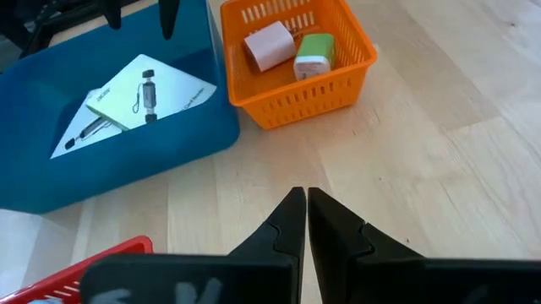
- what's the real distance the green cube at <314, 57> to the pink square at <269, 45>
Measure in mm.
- 60 millimeters.
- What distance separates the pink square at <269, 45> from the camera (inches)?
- 10.9 inches.
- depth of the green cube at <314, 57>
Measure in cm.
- 24.2 centimeters.
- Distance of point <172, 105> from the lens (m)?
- 0.275 meters.
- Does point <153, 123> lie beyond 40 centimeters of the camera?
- No.
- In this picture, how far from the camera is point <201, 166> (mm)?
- 256 millimeters.
